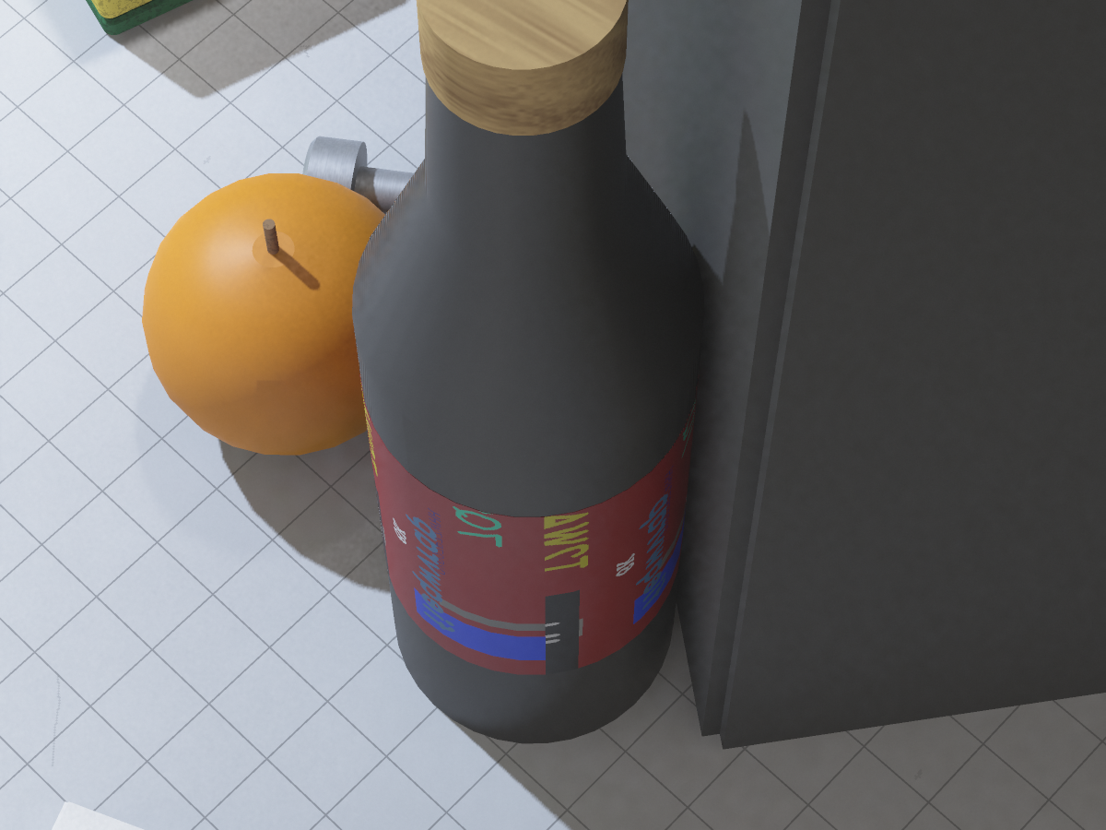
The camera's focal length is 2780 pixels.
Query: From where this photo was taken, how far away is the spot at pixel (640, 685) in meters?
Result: 0.581 m
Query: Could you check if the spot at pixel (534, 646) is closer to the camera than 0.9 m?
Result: yes
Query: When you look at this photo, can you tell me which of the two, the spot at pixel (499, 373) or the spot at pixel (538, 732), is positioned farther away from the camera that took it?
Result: the spot at pixel (538, 732)
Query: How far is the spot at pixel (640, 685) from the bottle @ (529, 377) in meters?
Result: 0.149 m
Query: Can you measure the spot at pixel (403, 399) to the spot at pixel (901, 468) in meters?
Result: 0.085 m
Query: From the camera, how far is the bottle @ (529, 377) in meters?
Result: 0.447 m
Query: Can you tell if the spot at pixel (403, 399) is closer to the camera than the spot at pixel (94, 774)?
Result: yes
